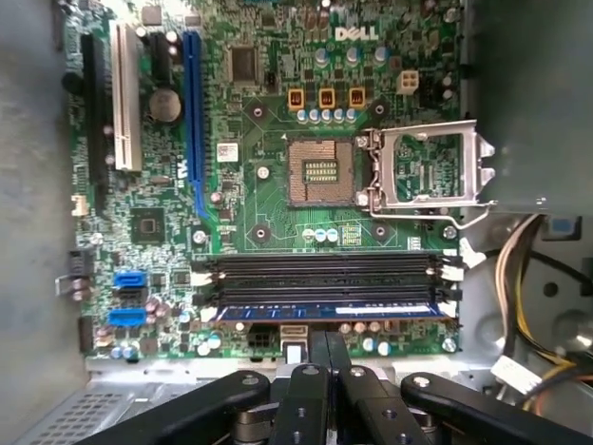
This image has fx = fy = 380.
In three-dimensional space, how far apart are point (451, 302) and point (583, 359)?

7.2cm

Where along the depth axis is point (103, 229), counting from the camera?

24.0cm

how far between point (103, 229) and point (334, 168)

15.2cm

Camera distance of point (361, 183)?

23.2cm

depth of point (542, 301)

24.4cm

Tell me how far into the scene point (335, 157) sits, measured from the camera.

23.3cm

